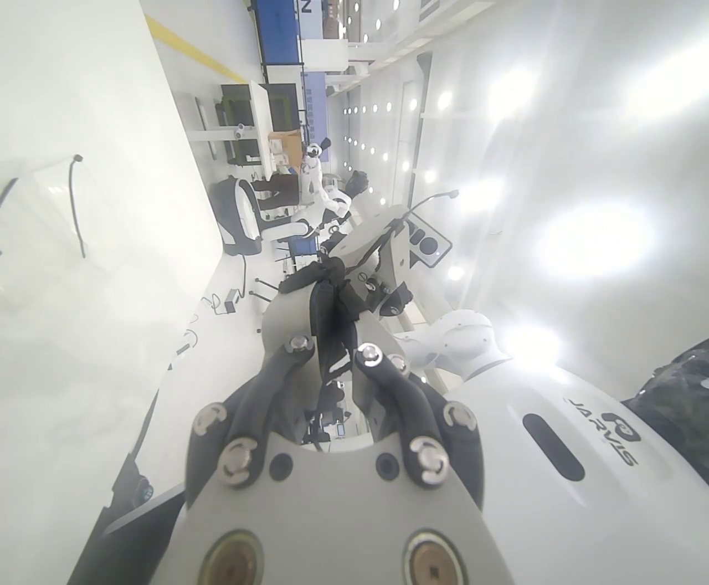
The camera is separated from the surface at 417,91 by 5.09 metres.
The surface at 530,28 sits 3.25 metres from the camera.
Seen from the camera, the surface at 541,344 lies at a depth of 3.68 metres.
Between the surface at 199,86 and the surface at 538,42, the one more in the foreground is the surface at 199,86.
From the lens, the surface at 65,350 is about 0.23 metres away.
